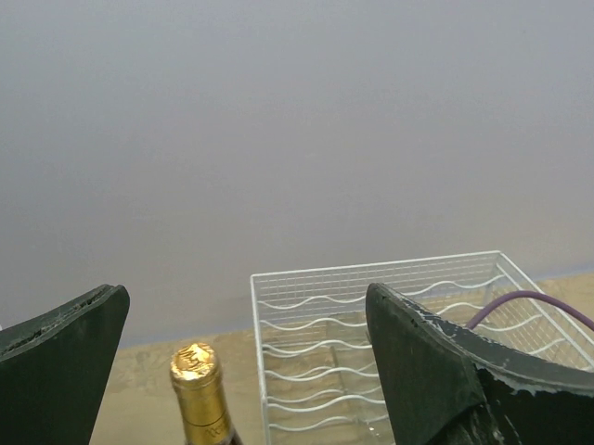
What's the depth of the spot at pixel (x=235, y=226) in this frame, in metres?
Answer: 0.577 metres
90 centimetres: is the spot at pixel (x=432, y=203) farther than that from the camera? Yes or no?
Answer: no
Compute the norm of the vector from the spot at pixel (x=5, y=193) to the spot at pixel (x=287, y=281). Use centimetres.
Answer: 38.7 centimetres
